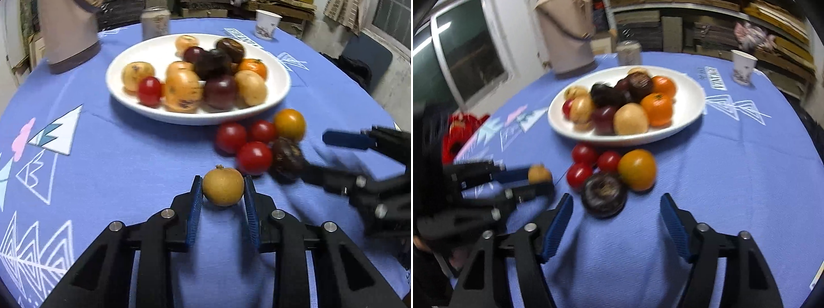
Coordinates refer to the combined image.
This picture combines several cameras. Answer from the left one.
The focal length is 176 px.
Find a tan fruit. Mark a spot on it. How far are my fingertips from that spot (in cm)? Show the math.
Where the fingertips would meet: at (223, 182), depth: about 13.1 cm
Tan fruit: at (223, 185), depth: about 10.6 cm
Ahead = object depth - fingertip depth = 10.6 - 13.1 = -2.5 cm
Right of the fingertips: about 0.0 cm
Down from the fingertips: about -0.4 cm
Straight-line distance = sqrt(ahead^2 + right^2 + down^2) = sqrt((-2.5)^2 + 0.0^2 + (-0.4)^2) = 2.5 cm
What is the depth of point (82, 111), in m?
0.181
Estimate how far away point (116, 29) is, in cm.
41.3
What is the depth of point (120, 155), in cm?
15.0
